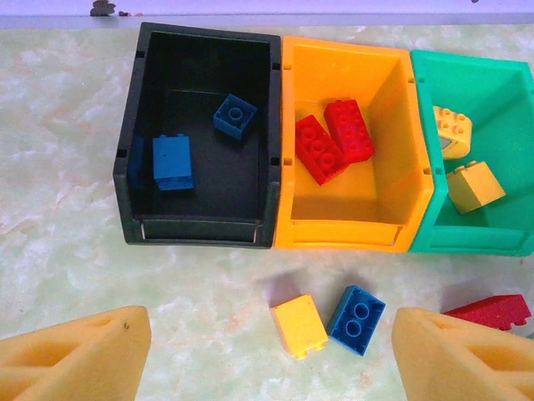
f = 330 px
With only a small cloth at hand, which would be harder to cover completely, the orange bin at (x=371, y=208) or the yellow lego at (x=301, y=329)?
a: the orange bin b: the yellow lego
a

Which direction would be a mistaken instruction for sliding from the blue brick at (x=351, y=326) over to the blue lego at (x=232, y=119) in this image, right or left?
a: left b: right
b

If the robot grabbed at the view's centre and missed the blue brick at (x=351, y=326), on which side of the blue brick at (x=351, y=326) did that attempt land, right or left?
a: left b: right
a

